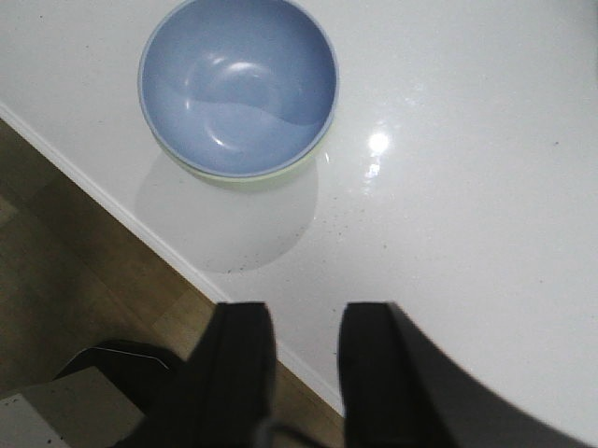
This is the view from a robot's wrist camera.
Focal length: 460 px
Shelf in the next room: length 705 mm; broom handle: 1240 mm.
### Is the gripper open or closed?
It's open.

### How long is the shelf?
705 mm

### How far away does the surface at (404, 184) sit from the point where this was shot, in m? Digits only.
0.361

### In terms of distance to the camera, which is greater: the brown wooden floor at (65, 271) or the spot at (238, 86)?
brown wooden floor

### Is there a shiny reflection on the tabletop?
Yes, there is.

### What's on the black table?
The table is white, not black; a bowl is on it.

